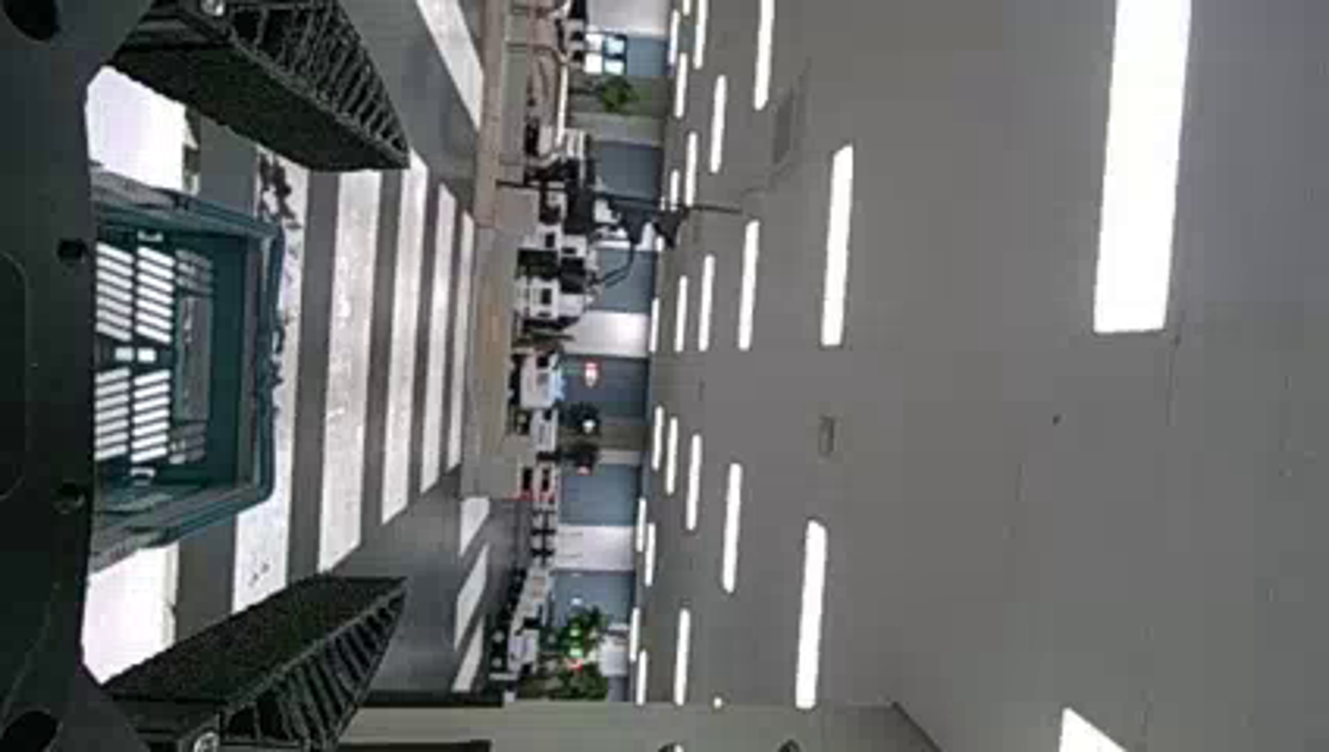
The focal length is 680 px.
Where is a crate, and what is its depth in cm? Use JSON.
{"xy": [192, 255], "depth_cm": 48.0}
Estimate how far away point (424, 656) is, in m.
5.336
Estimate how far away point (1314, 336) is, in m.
1.448
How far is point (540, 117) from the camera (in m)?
9.615
